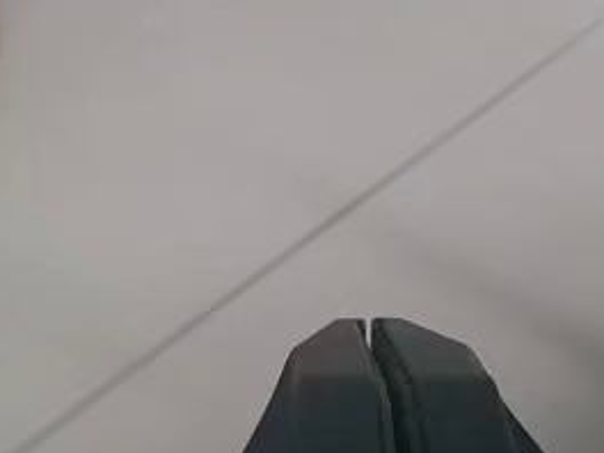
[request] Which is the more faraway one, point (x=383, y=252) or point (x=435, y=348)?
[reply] Point (x=383, y=252).
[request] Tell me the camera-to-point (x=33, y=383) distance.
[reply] 23.3 cm.
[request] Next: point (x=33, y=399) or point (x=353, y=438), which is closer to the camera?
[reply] Point (x=353, y=438).
